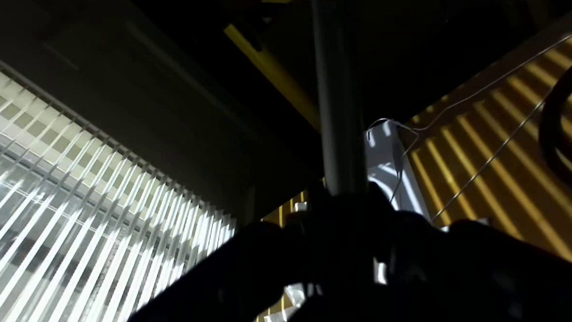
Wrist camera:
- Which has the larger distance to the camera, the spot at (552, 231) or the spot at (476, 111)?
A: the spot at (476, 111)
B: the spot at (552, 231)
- A
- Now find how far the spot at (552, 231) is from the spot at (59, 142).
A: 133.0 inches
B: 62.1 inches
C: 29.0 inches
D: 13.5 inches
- C
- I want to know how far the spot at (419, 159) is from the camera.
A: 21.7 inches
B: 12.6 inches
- A
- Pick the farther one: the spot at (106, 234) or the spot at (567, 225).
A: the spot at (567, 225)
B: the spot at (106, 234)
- B
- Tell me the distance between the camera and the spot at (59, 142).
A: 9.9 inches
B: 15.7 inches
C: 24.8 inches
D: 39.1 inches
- C
